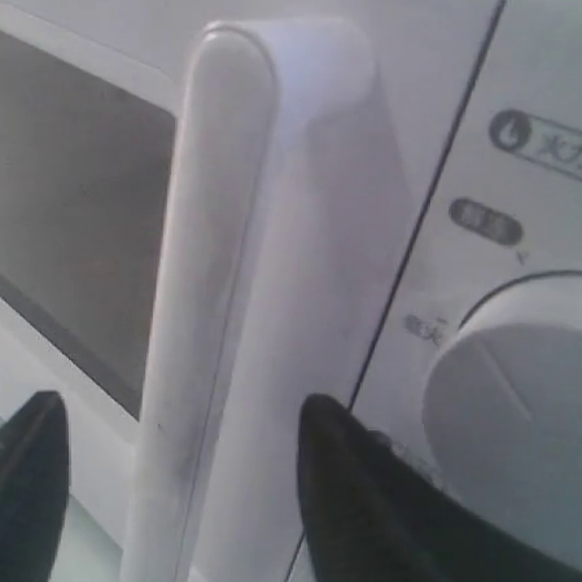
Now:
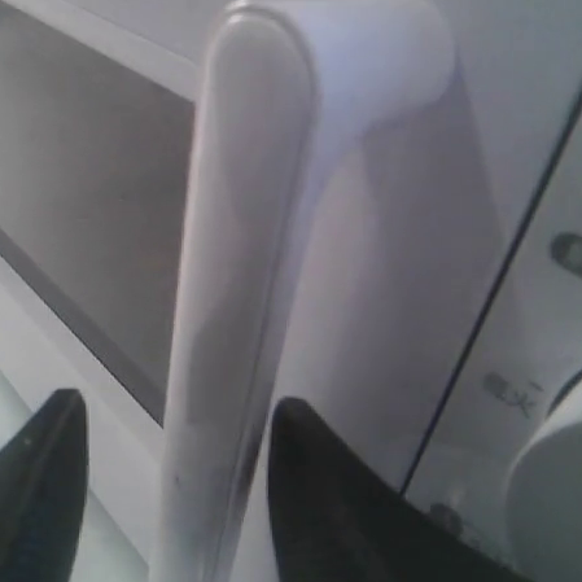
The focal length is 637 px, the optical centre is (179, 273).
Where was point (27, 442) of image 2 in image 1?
on the gripper
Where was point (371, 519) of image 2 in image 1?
on the gripper
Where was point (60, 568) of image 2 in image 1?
on the gripper
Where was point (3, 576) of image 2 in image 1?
on the gripper
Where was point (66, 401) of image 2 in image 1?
on the gripper
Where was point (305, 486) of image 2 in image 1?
on the gripper
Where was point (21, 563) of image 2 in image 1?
on the gripper
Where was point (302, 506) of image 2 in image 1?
on the gripper
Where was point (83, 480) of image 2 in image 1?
on the gripper
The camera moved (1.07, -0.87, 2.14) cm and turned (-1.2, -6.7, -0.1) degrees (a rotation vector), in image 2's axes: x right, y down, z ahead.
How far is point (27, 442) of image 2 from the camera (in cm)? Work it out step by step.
In image 1: it moves with the camera, so can't triangulate
Depth ≈ 9.4 cm
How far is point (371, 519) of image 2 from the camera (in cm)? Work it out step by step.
In image 1: it moves with the camera, so can't triangulate
Depth ≈ 7.8 cm
